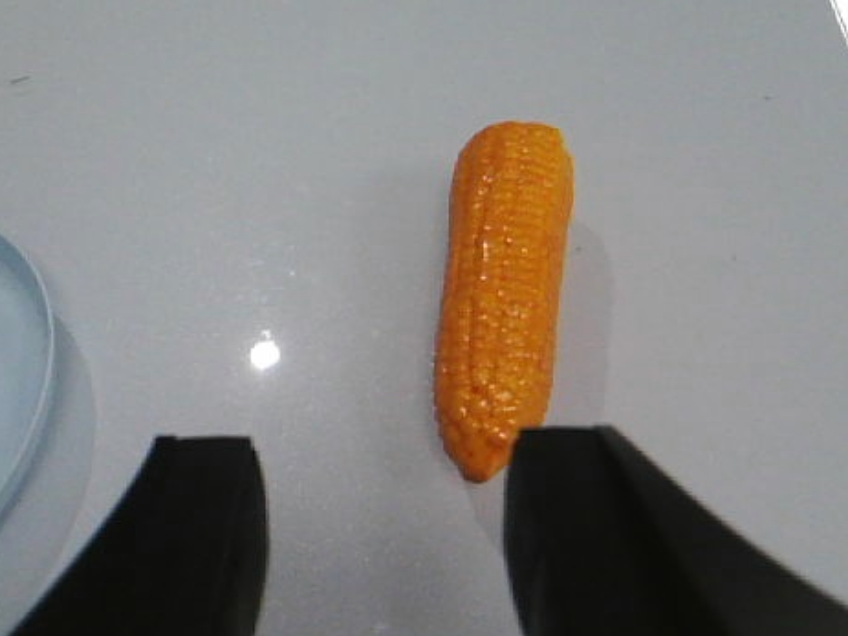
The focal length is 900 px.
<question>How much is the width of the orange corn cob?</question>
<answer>About 0.037 meters</answer>
